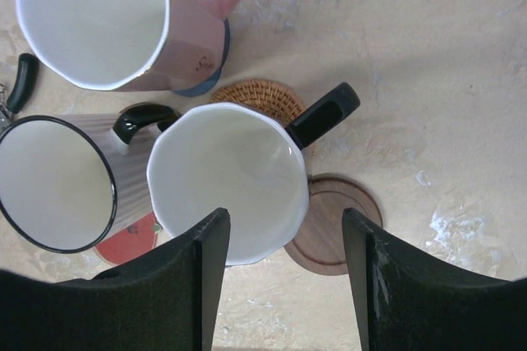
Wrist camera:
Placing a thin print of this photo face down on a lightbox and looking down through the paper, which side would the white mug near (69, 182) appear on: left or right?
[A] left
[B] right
[B] right
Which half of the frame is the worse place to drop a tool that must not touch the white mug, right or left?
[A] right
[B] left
[B] left
